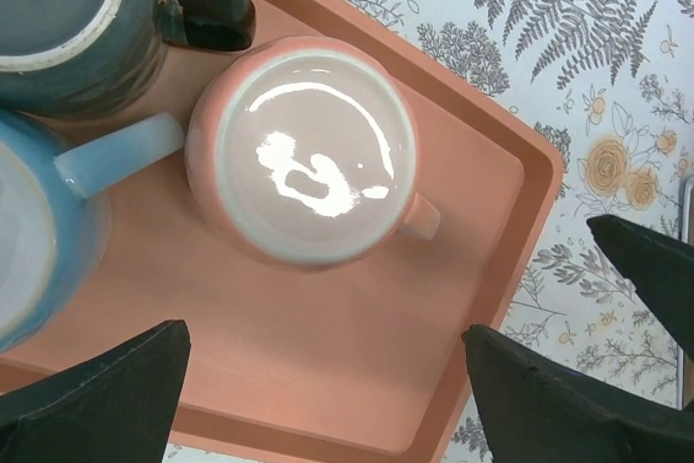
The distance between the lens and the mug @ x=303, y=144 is 16.0cm.
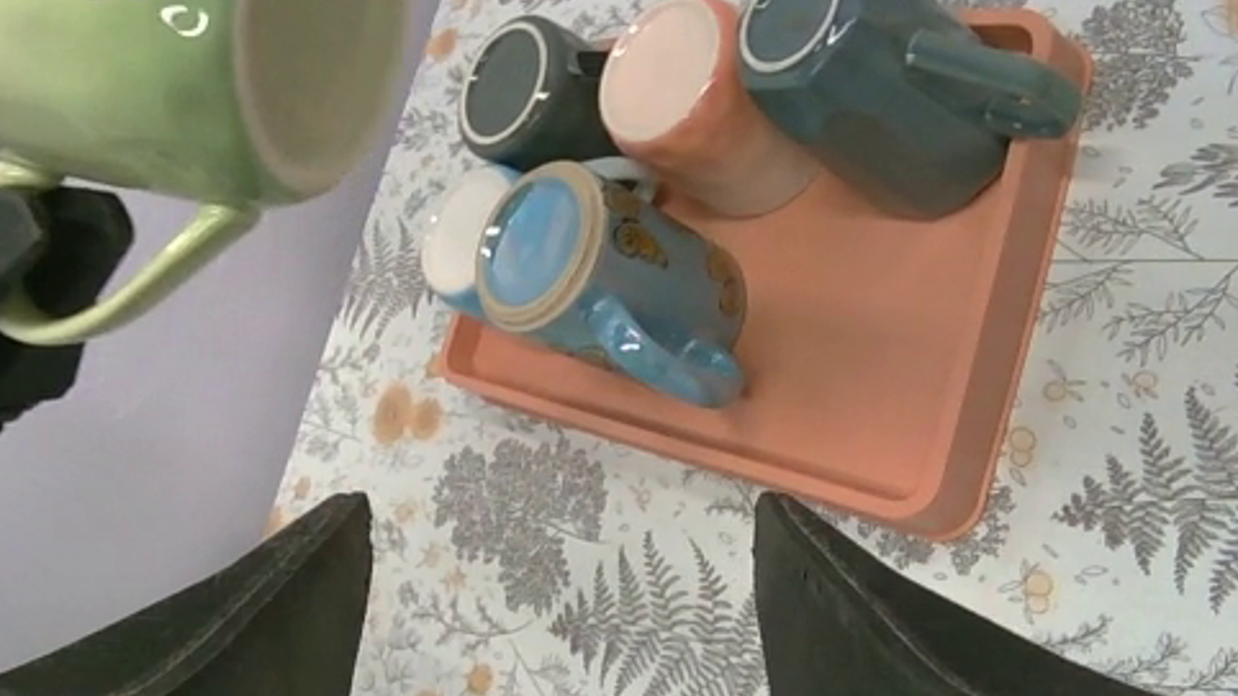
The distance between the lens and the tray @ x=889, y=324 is 45.9cm.
